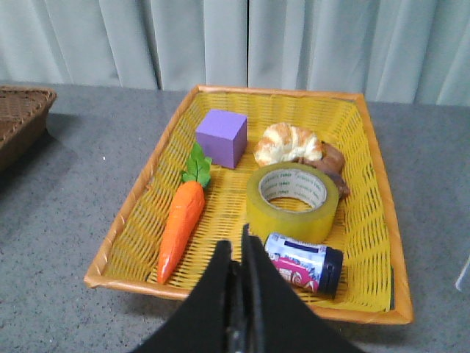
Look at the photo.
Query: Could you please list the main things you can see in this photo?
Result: Yellow tray, purple cube, carrot, croissant, tape roll, can
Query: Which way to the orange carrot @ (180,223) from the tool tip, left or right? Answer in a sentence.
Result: The answer is left.
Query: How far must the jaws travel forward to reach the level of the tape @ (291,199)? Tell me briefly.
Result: Roughly 35.2 cm ahead of the tips.
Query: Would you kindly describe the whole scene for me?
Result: A yellow tray sits on a speckled grey surface, holding a carrot, a purple cube, a croissant, a roll of yellow tape, a can lying on its side and a rounded brown item. Part of a brown object shows at the left edge, and pale grey panels stand behind. The dark tip of a gripper reaches in from the bottom.
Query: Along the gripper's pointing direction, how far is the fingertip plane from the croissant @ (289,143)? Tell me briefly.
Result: Estimated 40.1 cm.
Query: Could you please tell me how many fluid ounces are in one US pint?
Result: There are 16 US fluid ounces in one US pint.
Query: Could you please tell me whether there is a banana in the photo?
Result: No, there is no banana in view.
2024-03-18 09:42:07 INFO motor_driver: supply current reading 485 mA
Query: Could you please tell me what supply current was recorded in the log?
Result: 485 mA
